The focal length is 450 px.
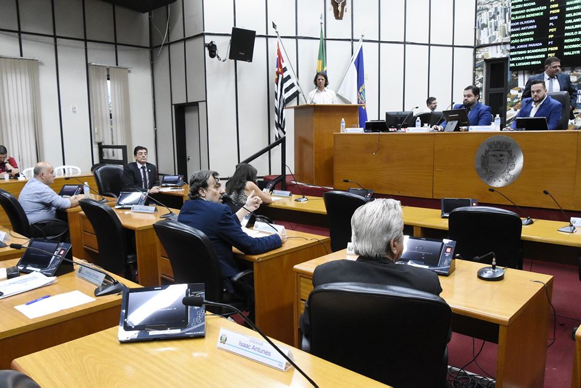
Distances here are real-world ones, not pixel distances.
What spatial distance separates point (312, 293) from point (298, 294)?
109 cm

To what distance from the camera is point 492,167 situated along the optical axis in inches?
165

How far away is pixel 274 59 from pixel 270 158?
1885 mm

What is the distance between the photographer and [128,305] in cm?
164

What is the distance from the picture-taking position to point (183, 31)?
334 inches

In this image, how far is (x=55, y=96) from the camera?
324 inches

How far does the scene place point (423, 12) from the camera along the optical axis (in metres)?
9.57

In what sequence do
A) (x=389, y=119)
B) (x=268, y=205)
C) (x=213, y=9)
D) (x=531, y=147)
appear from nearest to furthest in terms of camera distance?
(x=531, y=147) → (x=268, y=205) → (x=389, y=119) → (x=213, y=9)

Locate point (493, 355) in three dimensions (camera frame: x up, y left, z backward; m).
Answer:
(-1.01, -1.27, -2.80)

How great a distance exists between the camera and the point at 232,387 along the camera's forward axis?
1271mm

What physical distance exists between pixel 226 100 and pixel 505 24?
5.99m

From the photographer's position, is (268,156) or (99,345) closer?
(99,345)

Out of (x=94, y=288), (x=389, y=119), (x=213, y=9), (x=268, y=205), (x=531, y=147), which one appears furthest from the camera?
(x=213, y=9)

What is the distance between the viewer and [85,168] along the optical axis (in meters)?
8.70

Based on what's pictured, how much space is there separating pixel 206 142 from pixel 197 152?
58 cm

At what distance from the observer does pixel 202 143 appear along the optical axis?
27.7ft

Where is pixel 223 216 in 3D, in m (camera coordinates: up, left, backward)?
(-0.14, 0.40, -2.70)

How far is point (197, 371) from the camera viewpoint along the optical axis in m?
1.37

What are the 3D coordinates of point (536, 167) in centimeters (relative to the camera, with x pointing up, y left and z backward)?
(23, -216, -393)

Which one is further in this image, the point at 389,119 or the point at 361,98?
the point at 361,98

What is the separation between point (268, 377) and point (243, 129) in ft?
24.0

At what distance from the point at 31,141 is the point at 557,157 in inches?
318

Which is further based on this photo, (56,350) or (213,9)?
(213,9)
